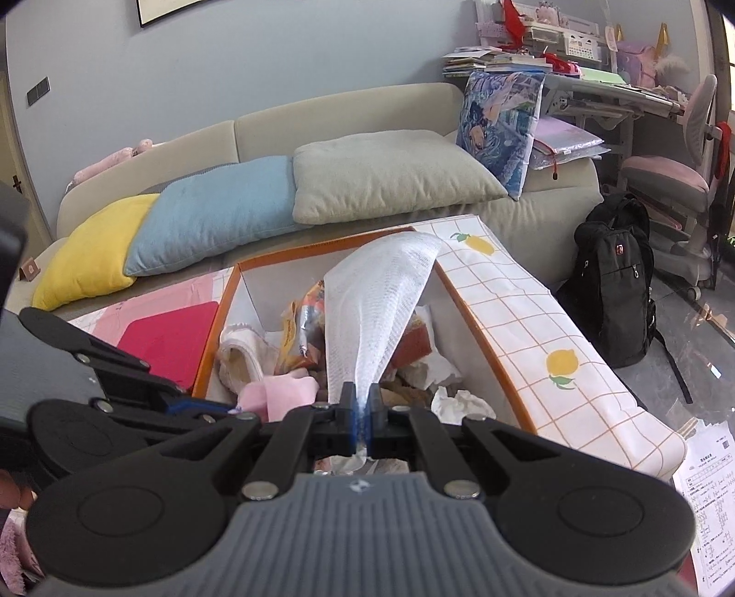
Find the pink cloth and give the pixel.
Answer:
(280, 393)

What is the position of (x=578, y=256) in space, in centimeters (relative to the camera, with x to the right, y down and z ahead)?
(53.1, -13.5, 72.9)

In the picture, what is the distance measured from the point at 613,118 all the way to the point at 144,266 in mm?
1821

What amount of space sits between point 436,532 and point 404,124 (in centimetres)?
140.1

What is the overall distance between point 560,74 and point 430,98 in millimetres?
547

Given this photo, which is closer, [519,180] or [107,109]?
[519,180]

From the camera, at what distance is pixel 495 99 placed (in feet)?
2.30

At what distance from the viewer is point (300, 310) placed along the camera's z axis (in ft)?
1.09

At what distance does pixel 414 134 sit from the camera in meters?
0.83

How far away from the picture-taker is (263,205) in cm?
66.0

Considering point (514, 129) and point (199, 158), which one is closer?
point (514, 129)

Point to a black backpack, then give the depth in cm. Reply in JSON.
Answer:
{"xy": [616, 276], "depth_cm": 65.1}

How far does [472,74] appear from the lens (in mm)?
813

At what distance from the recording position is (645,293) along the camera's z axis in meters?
0.67

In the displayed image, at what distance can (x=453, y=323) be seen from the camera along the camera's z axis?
28.7cm

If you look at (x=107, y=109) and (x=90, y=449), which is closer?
(x=90, y=449)

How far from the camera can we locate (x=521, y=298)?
1.413 feet

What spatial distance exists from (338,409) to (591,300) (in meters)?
0.80

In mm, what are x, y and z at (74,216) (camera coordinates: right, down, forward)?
(-1296, -419, 1091)

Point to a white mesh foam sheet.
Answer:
[375,294]
